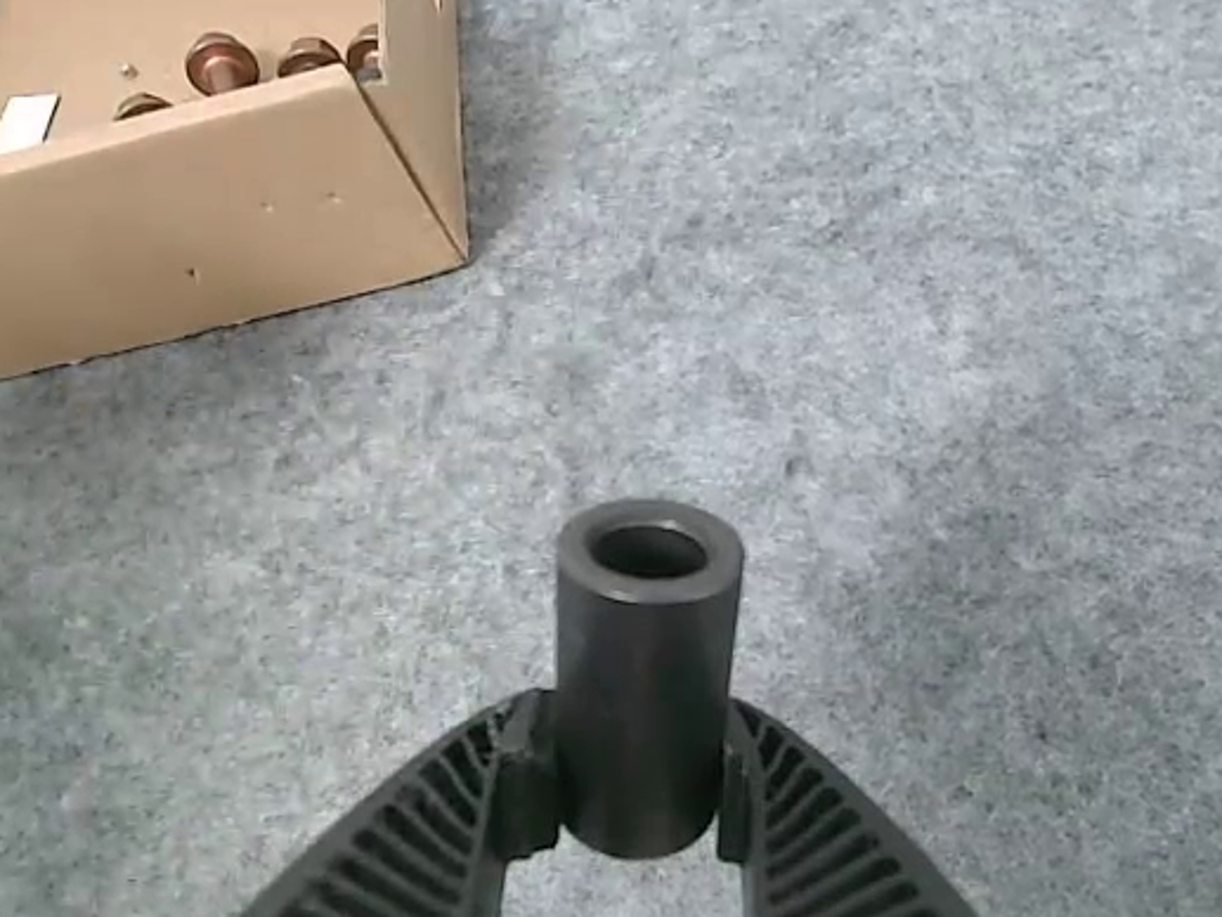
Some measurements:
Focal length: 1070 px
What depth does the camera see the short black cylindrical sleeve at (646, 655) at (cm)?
11.1 centimetres
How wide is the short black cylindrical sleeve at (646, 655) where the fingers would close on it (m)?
0.019 metres
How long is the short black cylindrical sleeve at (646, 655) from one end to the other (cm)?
4.2 centimetres
